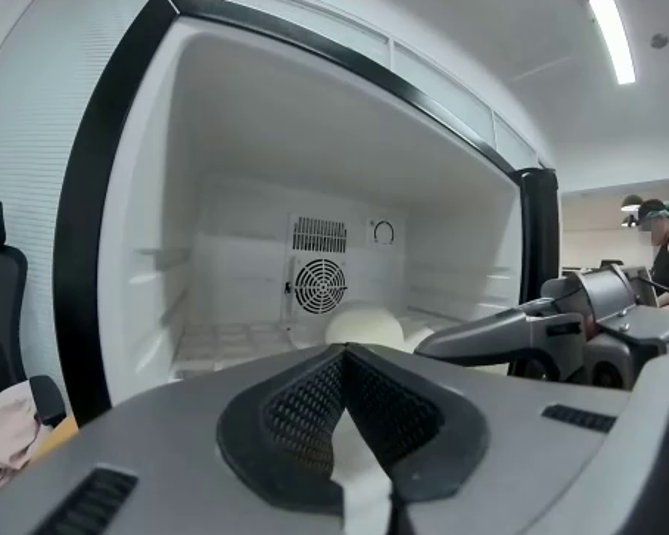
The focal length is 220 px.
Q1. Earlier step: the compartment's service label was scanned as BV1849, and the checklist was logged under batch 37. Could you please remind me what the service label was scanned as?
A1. It was scanned as BV1849.

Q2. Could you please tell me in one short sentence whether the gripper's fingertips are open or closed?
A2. The gripper's fingertips are closed together.

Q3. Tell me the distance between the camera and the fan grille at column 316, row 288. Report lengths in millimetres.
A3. Approx. 318 mm.

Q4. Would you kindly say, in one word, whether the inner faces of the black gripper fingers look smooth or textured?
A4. Textured

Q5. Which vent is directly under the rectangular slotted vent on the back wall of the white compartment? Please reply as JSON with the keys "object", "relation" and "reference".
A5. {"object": "round fan grille", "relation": "under", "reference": "rectangular slotted vent"}

